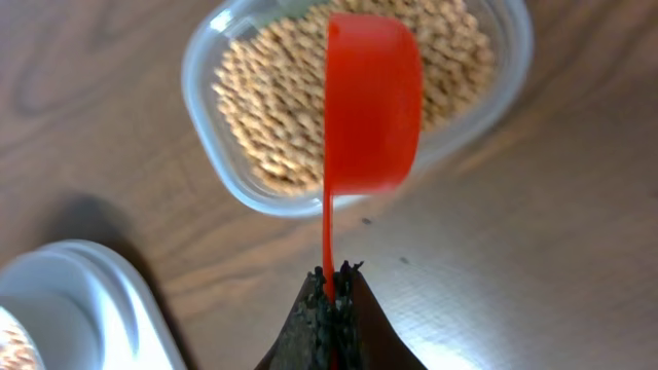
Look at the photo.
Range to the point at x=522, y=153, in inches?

8.0 inches

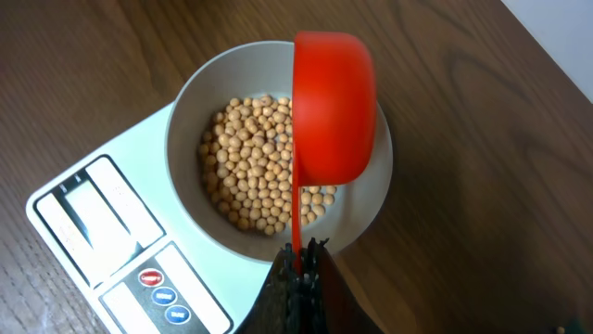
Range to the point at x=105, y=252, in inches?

7.5 inches

